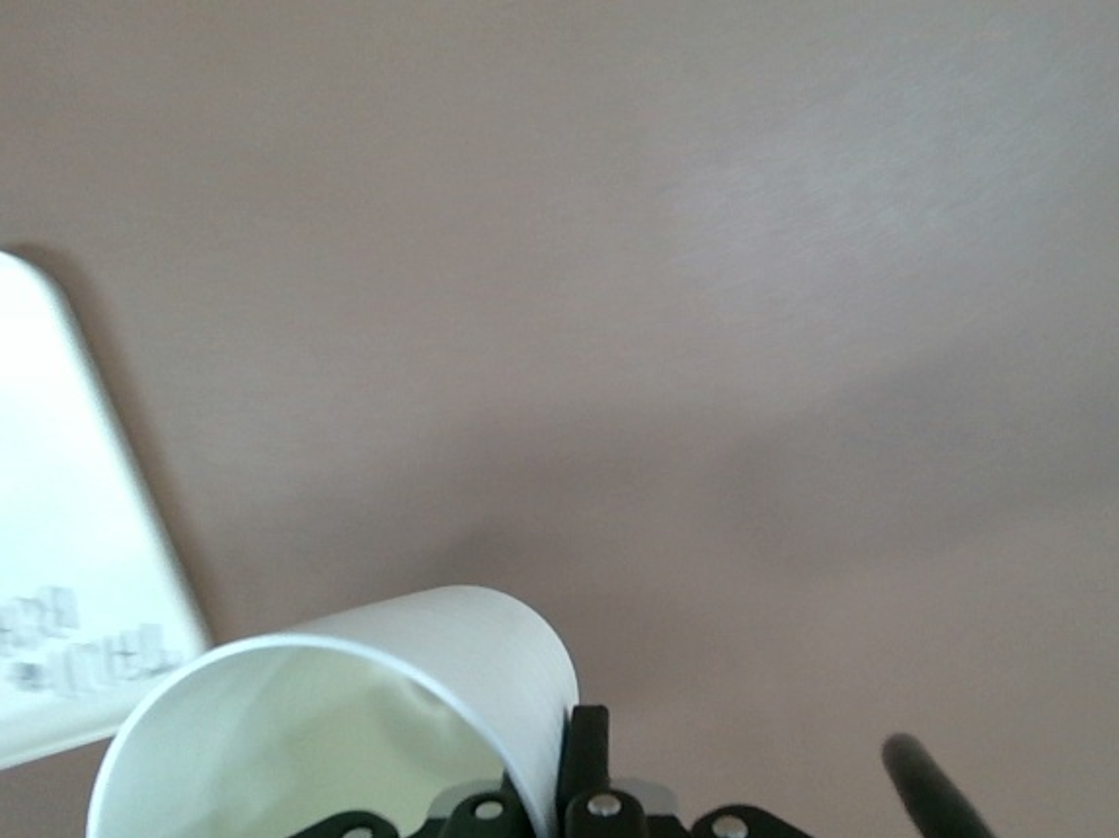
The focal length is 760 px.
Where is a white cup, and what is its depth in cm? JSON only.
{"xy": [381, 706], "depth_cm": 19.6}
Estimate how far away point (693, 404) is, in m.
0.312
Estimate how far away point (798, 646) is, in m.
0.325
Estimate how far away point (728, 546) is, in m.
0.321
